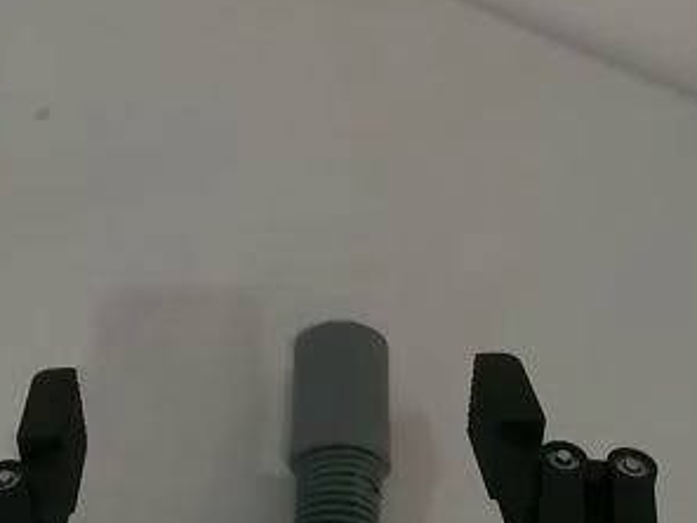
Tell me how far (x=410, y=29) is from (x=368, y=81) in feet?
0.128

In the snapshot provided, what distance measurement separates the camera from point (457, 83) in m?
0.363

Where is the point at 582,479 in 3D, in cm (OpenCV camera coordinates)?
(3.6, 3.4, 15.1)

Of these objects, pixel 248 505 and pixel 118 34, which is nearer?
pixel 248 505

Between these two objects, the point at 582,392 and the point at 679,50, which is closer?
the point at 582,392

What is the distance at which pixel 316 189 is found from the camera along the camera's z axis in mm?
317

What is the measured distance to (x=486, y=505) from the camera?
26.8cm

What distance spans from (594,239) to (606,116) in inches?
2.52

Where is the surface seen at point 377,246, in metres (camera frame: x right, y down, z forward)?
(0.009, -0.005, 0.308)

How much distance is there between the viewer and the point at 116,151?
308mm

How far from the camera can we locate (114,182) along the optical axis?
301 mm

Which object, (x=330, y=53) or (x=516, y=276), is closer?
(x=516, y=276)

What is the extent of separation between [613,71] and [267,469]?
23.2cm

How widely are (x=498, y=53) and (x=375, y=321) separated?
5.76 inches

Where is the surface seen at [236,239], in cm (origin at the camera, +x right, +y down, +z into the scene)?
(-3.6, -0.7, 29.8)

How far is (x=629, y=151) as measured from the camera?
362 mm

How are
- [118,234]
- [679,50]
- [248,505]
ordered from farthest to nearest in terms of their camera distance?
1. [679,50]
2. [118,234]
3. [248,505]

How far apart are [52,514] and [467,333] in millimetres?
176

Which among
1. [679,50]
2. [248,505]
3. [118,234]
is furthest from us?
[679,50]

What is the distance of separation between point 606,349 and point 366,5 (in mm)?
170

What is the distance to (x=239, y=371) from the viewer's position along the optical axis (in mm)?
269

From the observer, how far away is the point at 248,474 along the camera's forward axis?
0.820 feet

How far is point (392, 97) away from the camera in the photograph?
351 mm
